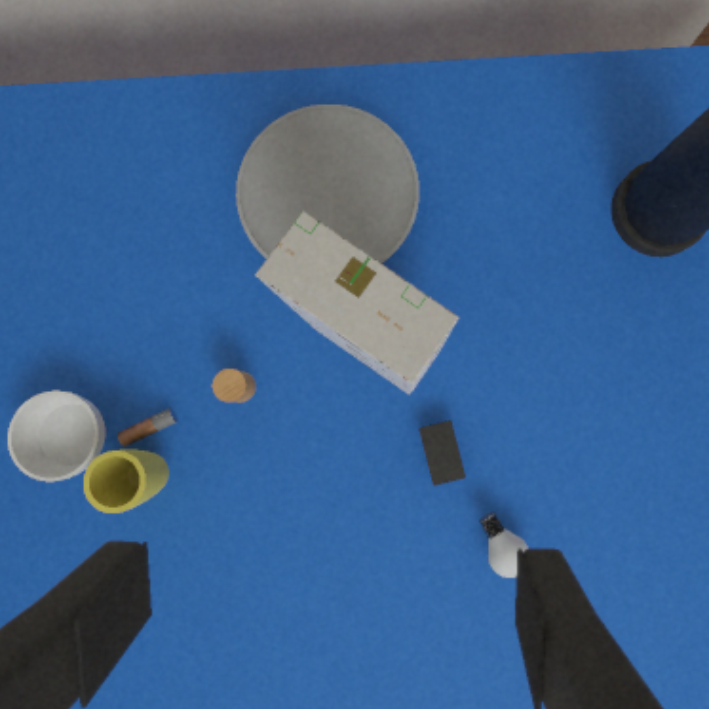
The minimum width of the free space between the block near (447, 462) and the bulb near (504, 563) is 3.7 cm.
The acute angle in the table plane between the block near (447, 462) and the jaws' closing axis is 75 degrees.
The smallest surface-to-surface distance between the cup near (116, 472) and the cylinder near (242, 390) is 7.4 cm.
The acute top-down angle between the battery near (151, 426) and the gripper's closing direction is 27 degrees.
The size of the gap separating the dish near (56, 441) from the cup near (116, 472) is 1.6 cm.
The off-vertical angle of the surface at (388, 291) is 90 degrees.
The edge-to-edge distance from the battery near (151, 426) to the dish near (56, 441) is 1.0 cm.
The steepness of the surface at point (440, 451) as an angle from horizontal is 0 degrees.
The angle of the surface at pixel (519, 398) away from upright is 90 degrees.
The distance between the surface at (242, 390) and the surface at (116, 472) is 13.0 cm.
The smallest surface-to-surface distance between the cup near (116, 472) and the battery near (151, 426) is 1.0 cm.
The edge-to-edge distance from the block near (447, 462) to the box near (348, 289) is 3.1 cm.
